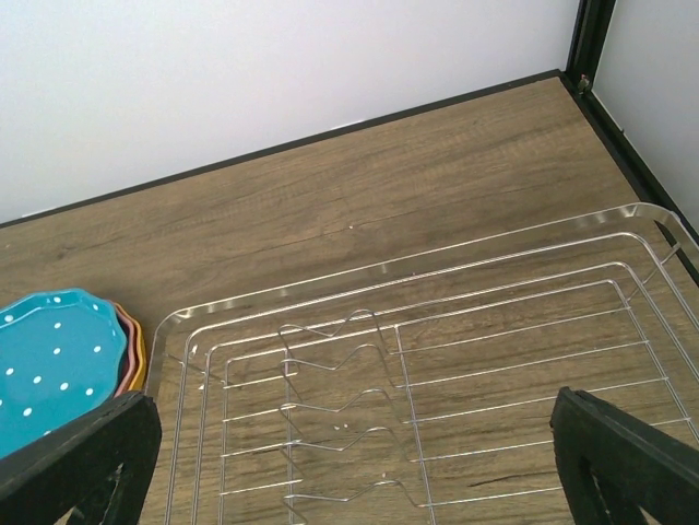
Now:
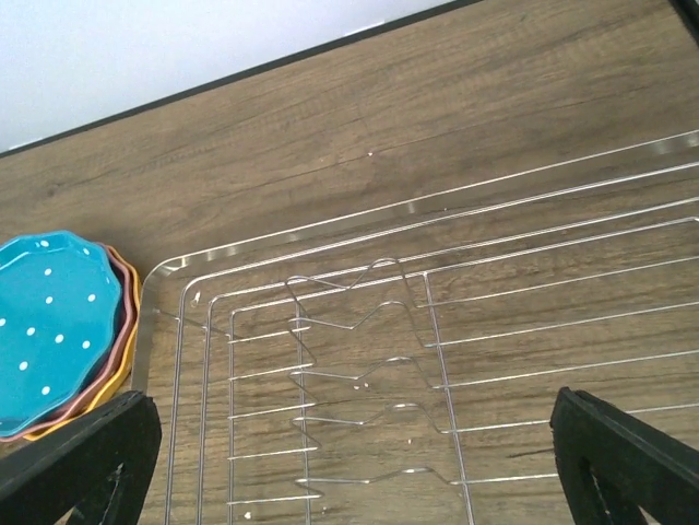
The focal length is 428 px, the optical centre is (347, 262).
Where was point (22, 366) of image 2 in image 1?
[26, 412]
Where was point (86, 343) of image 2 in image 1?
[90, 391]
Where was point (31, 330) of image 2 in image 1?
[37, 379]
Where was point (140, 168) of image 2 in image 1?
[146, 236]
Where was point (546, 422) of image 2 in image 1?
[501, 451]
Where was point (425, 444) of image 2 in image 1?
[397, 477]
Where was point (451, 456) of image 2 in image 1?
[420, 487]
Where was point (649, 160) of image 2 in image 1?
[574, 234]
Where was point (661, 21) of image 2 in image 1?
[579, 129]
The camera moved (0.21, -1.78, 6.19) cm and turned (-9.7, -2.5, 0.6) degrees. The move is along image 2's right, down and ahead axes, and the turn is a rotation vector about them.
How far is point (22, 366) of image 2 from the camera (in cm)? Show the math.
In image 1: (26, 412)
Lens distortion: small
Without the rotation = (26, 412) rotated by (9.7, 2.5, -0.6) degrees = (68, 334)
Disparity in x = 68 - 22 = 46 px
Pixels from centre = 68 - 347 = -279 px
Depth = (focal length · move right - pixels from centre · move ahead) / disparity = (428 · 0.21 - (-279) · 6.19) / 46 = (89.88 - (-1727.01)) / 46 = 1816.89 / 46 = 39.5 cm
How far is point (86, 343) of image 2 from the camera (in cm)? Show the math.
In image 1: (90, 391)
Lens distortion: small
Without the rotation = (90, 391) rotated by (9.7, 2.5, -0.6) degrees = (124, 315)
Disparity in x = 124 - 86 = 38 px
Pixels from centre = 124 - 347 = -223 px
Depth = (focal length · move right - pixels from centre · move ahead) / disparity = (428 · 0.21 - (-223) · 6.19) / 38 = (89.88 - (-1380.37)) / 38 = 1470.25 / 38 = 38.7 cm
